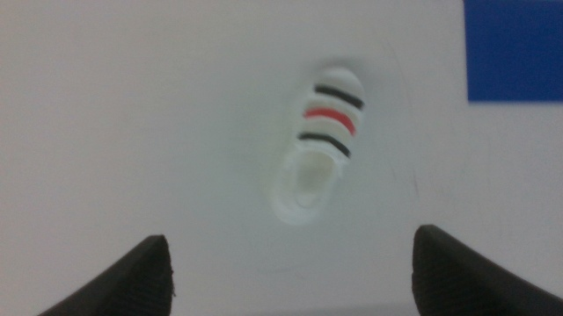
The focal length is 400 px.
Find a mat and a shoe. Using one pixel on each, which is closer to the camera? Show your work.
Mat: pixel (515, 48), depth ≈ 34.0 cm
Shoe: pixel (318, 144), depth ≈ 30.6 cm
Depths: 30.6 < 34.0
Closer to the camera: shoe
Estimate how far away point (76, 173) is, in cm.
30.8
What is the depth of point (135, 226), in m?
0.311
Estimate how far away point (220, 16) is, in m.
0.321
